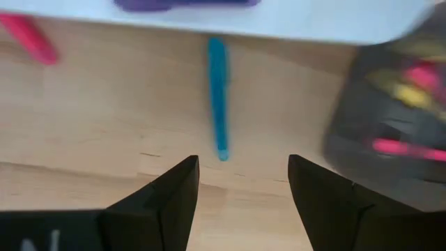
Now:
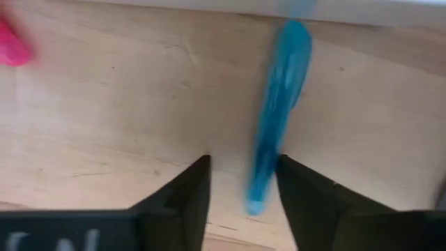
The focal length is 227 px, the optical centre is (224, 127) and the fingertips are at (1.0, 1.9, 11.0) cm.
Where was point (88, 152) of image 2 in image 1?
[91, 124]
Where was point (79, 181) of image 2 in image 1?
[85, 145]
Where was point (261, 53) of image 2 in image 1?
[200, 54]
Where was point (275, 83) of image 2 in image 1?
[212, 73]
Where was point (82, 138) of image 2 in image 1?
[87, 114]
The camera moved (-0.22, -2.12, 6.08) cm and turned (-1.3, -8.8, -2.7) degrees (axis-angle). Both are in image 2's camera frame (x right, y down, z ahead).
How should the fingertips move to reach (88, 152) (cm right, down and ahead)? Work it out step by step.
Same point in image 1: (91, 124)
Lens distortion: small
With the camera's turn undone = (91, 124) rotated by (1.3, 8.8, 2.7) degrees = (135, 114)
Shift in x = 135 − 88 = 47 px
Pixels from centre = 135 − 224 = -89 px
Depth = (focal length × move right − pixels from centre × move ahead) ÷ shift = (227 × (-0.22) − (-89) × 6.08) ÷ 47 = (-49.94 − (-541.12)) ÷ 47 = 491.18 ÷ 47 = 10.5 cm
Right of the camera = (x − centre x) × depth ÷ focal length = (88 − 224) × 10.5 ÷ 227 = -6.3 cm
Down from the camera = (y − centre y) × depth ÷ focal length = (152 − 127) × 10.5 ÷ 227 = 1.2 cm
Offset = (right, down, depth) − fingertips = (-6.3, 1.2, 10.5) − (1.0, 1.9, 11.0) = (-7.3, -0.7, -0.5) cm
Is that point where the fingertips would close? no
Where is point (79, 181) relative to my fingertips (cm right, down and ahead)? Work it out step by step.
Same point in image 1: (85, 145)
Lens distortion: small
With the camera's turn undone = (85, 145) rotated by (1.3, 8.8, 2.7) degrees = (129, 133)
Shift in x = 129 − 79 = 50 px
Pixels from centre = 129 − 224 = -95 px
Depth = (focal length × move right − pixels from centre × move ahead) ÷ shift = (227 × (-0.22) − (-95) × 6.08) ÷ 50 = (-49.94 − (-577.6)) ÷ 50 = 527.66 ÷ 50 = 10.6 cm
Right of the camera ≈ -6.9 cm
Down from the camera ≈ 2.6 cm
Offset = (right, down, depth) − fingertips = (-6.9, 2.6, 10.6) − (1.0, 1.9, 11.0) = (-7.9, 0.7, -0.4) cm
Is that point where the fingertips would close? no
